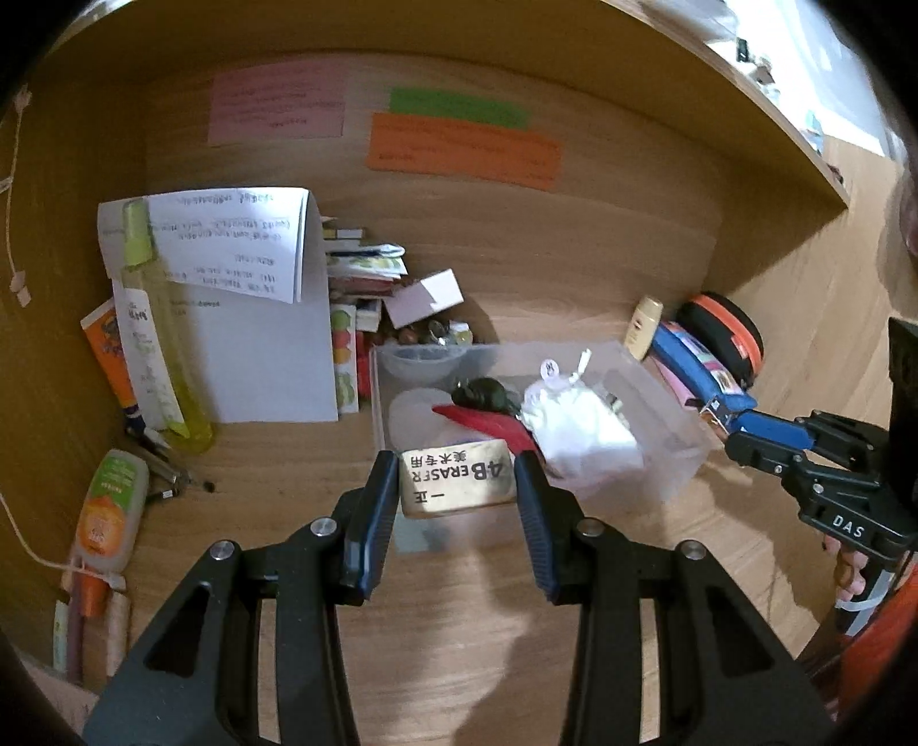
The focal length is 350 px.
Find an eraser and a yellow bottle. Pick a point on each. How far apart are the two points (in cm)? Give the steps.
Eraser: pixel (470, 475), depth ~ 11.3 cm
Yellow bottle: pixel (189, 431), depth ~ 23.6 cm
Difference in the image plane ~ 23.7 cm
Depth difference = 23.6 - 11.3 = 12.3 cm
Straight-line distance = sqrt(difference in the image plane**2 + depth difference**2) = sqrt(23.7**2 + 12.3**2) = 26.7 cm
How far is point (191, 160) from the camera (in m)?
0.24
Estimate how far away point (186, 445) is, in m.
0.24
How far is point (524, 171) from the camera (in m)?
0.34
